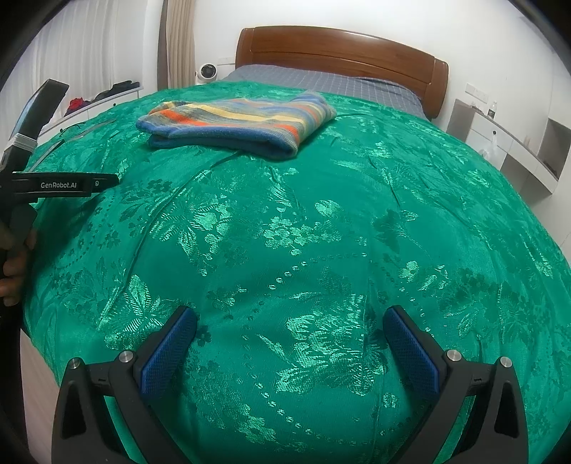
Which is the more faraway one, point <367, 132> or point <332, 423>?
point <367, 132>

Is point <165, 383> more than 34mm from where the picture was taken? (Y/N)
Y

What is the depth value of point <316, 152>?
193mm

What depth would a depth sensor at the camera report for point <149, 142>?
193mm

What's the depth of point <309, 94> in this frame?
306mm

